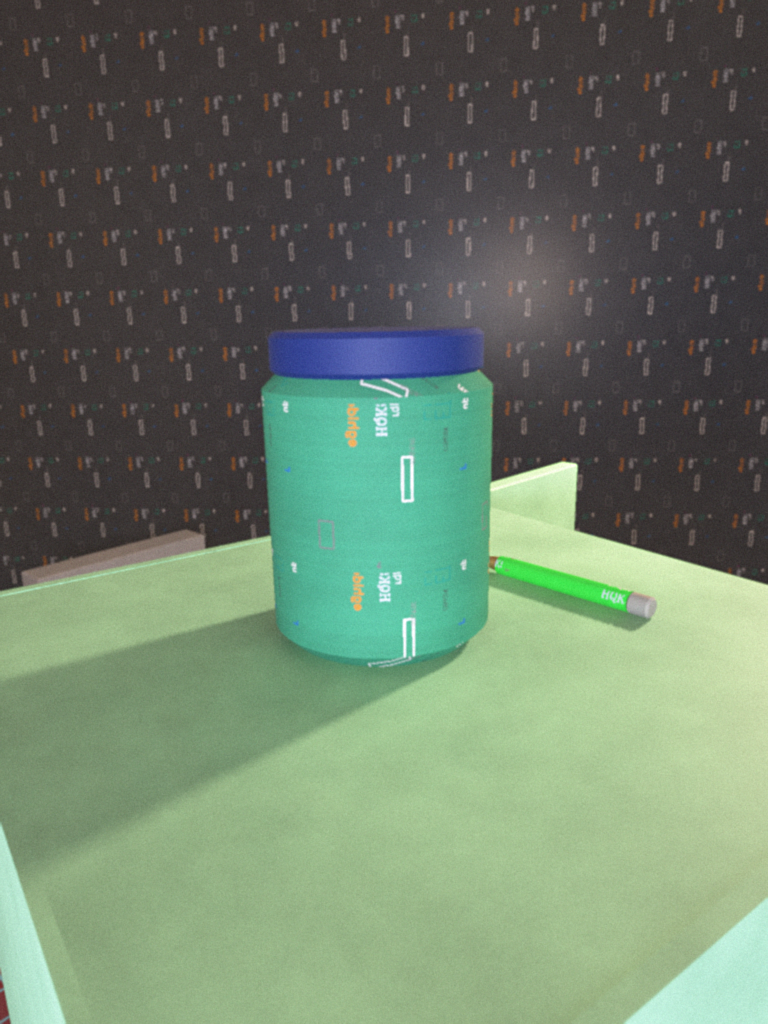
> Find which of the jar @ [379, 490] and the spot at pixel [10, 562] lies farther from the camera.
The spot at pixel [10, 562]
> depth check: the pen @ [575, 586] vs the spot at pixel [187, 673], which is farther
The pen @ [575, 586]
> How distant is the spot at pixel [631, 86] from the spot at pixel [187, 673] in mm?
Approx. 2632 millimeters
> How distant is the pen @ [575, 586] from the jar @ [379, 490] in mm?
Approx. 120 millimeters
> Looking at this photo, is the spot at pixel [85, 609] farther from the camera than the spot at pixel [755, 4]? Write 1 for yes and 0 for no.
0
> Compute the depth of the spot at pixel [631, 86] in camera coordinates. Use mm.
Approx. 2324 millimeters
